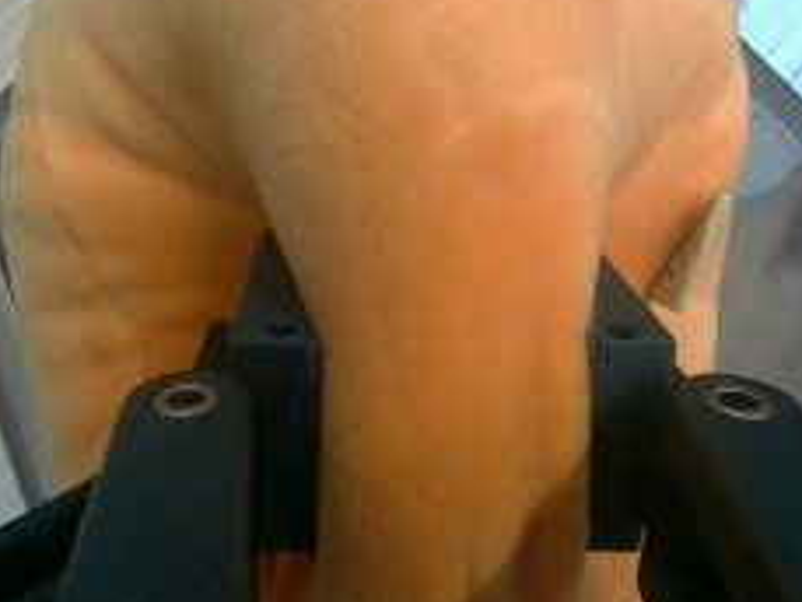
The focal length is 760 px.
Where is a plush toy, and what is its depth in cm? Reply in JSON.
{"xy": [393, 166], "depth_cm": 7.5}
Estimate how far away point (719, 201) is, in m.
0.12
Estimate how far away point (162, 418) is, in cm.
7.1
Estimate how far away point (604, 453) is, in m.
0.08
